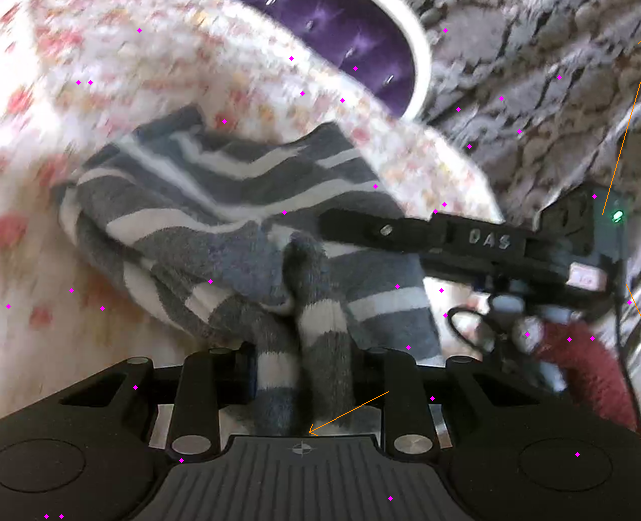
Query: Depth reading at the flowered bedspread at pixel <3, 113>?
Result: It's about 15.0 cm away.
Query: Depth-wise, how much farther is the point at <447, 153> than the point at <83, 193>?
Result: Around 60.4 cm deeper.
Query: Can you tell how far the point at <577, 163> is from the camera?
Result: Its depth is about 67.5 cm.
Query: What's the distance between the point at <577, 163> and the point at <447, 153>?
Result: It's about 31.6 cm.
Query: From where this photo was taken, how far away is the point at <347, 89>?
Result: Close to 57.4 cm.
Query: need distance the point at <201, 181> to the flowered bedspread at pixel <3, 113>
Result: approx 13.7 cm
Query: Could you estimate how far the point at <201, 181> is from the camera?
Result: Depth: 20.3 cm.
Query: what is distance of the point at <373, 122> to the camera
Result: Close to 55.0 cm.
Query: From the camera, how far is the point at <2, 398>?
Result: Estimated at 9.6 cm.
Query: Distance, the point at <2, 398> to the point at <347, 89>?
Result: Looks like 60.7 cm.
